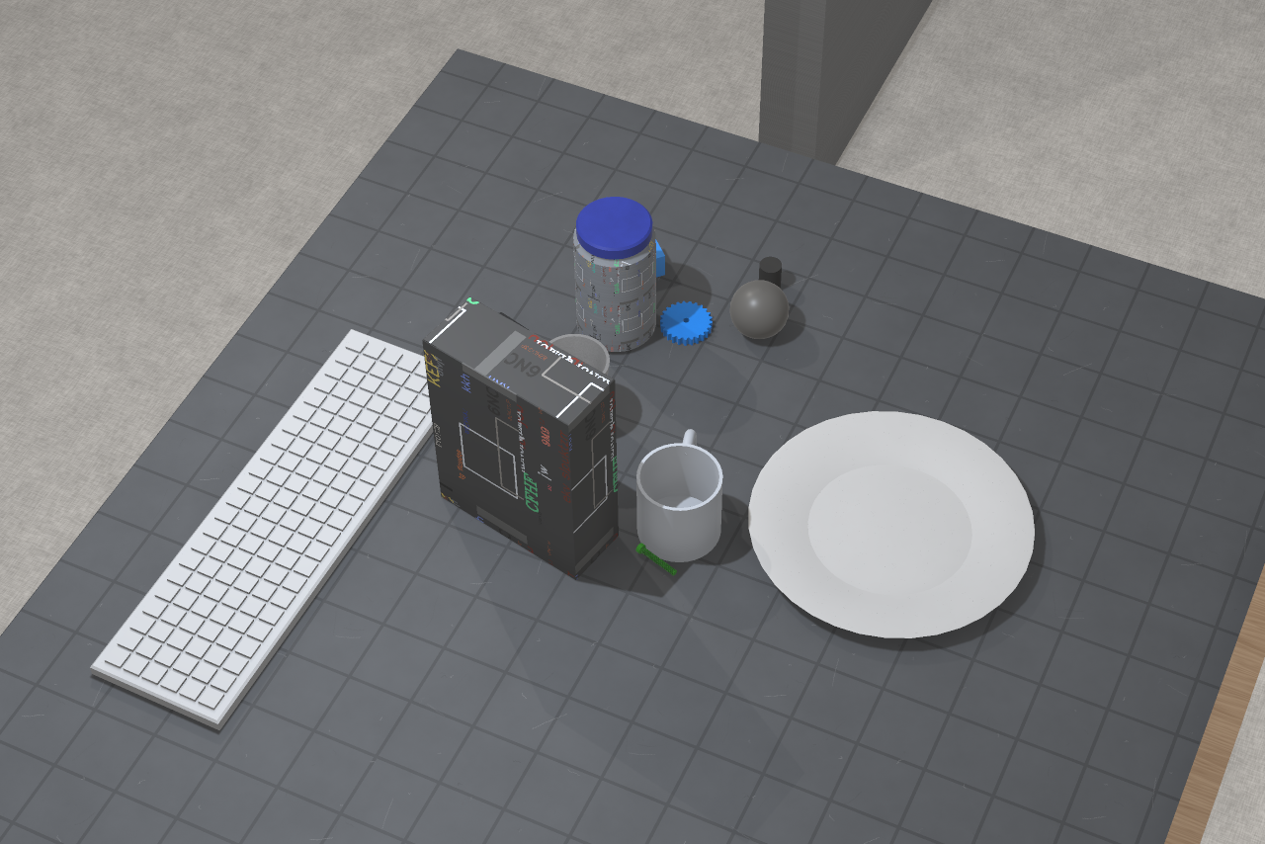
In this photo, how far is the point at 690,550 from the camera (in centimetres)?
200.5

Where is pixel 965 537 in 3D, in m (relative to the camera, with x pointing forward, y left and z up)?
(2.025, -0.298, -0.103)

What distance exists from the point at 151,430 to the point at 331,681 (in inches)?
46.62

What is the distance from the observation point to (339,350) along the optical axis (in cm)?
216.3

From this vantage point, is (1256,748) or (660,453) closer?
(660,453)

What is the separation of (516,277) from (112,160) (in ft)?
4.374

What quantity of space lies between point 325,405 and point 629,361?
292 mm

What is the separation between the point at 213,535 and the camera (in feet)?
6.623

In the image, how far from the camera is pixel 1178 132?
11.122 ft

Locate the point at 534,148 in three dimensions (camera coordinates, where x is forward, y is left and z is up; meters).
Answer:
(2.360, 0.103, 0.285)

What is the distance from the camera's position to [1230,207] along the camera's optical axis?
328.8cm

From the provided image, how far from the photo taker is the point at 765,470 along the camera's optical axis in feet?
6.760

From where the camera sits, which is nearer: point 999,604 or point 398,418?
point 999,604

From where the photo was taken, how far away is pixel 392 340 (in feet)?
7.183

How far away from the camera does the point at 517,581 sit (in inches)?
78.89

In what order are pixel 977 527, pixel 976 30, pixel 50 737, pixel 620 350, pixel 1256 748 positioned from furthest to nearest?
1. pixel 976 30
2. pixel 1256 748
3. pixel 620 350
4. pixel 977 527
5. pixel 50 737

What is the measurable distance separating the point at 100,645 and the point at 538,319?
1.740 ft
